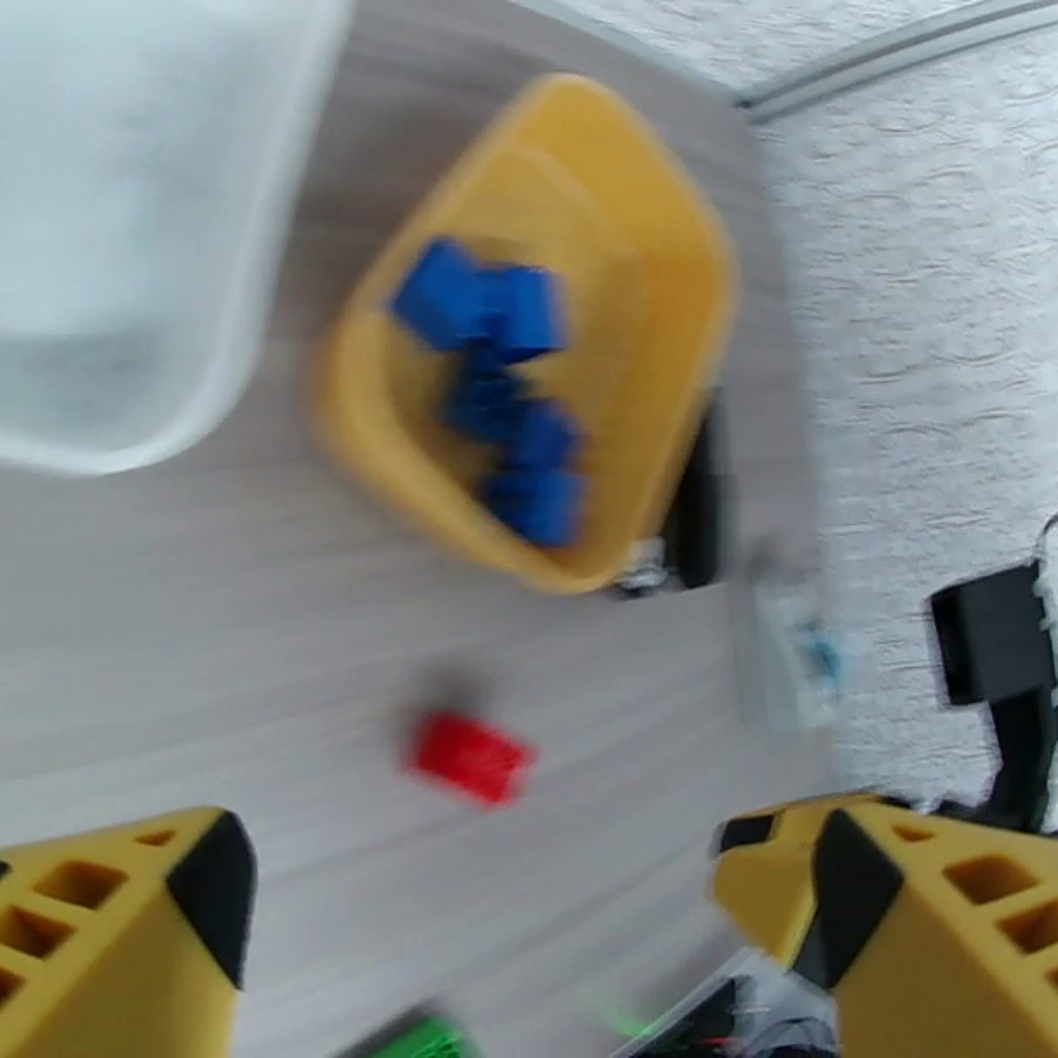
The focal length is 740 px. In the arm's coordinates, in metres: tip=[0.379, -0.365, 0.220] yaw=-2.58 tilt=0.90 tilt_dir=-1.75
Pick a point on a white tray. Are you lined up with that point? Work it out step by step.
White tray: at (53, 227)
Where the gripper would land if lowered vertically: (155, 705)
Offset right in the image ≈ -0.065 m
Offset up in the image ≈ 0.178 m
Image right, in the arm's axes = (cos(yaw), sin(yaw)) = (cos(-2.58), sin(-2.58)) = (-0.846, -0.533)
Image up, in the arm's axes = (-sin(yaw), cos(yaw)) = (0.533, -0.846)
Move = offset right × image right + offset up × image up = -0.065 × (-0.846, -0.533) + 0.178 × (0.533, -0.846) = (0.150, -0.116) m
Target = tip + move = (0.379, -0.365) + (0.150, -0.116) = (0.529, -0.481) m
Distance to move = √(0.150² + (-0.116)²) = 0.190 m
Lined up (within 0.02 m)? 0.190 ≥ 0.02, so no
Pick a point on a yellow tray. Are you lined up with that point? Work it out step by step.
Yellow tray: at (366, 434)
Where the gripper would land if lowered vertically: (155, 705)
Offset right in the image ≈ 0.055 m
Offset up in the image ≈ 0.098 m
Image right, in the arm's axes = (cos(yaw), sin(yaw)) = (cos(-2.58), sin(-2.58)) = (-0.846, -0.533)
Image up, in the arm's axes = (-sin(yaw), cos(yaw)) = (0.533, -0.846)
Move = offset right × image right + offset up × image up = 0.055 × (-0.846, -0.533) + 0.098 × (0.533, -0.846) = (0.006, -0.112) m
Target = tip + move = (0.379, -0.365) + (0.006, -0.112) = (0.385, -0.477) m
Distance to move = √(0.006² + (-0.112)²) = 0.112 m
Lined up (within 0.02 m)? 0.112 ≥ 0.02, so no
